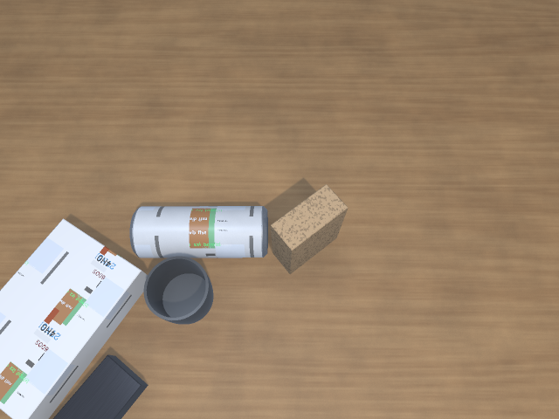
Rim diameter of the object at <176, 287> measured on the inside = 5cm
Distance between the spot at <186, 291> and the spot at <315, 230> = 16cm
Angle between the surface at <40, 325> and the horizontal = 0°
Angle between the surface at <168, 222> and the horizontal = 3°
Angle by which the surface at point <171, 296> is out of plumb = 90°
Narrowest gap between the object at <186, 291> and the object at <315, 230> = 7cm
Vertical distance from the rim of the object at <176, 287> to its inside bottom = 5cm
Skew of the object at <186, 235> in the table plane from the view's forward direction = 89°
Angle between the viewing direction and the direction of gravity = 22°
